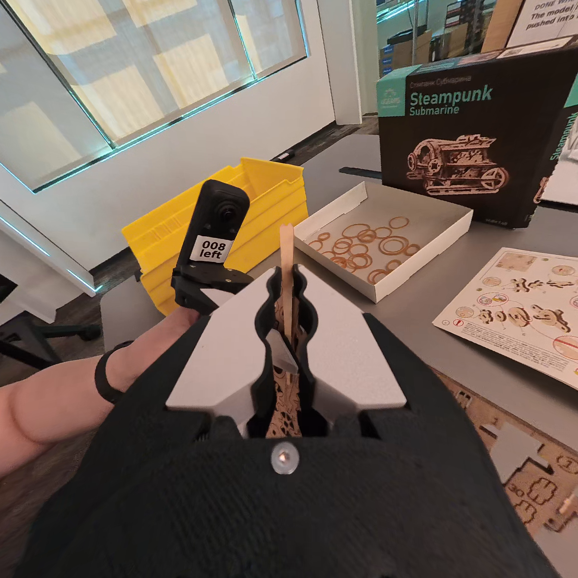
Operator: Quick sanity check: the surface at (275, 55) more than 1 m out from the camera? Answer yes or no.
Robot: Yes
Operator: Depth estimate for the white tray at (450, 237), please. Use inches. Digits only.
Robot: 12.0
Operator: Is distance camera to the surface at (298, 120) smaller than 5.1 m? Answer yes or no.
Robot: Yes
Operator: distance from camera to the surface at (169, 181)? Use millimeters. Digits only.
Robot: 2372
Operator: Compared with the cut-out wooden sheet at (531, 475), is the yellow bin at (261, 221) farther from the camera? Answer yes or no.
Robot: Yes
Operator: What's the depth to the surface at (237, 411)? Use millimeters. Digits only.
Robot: 68
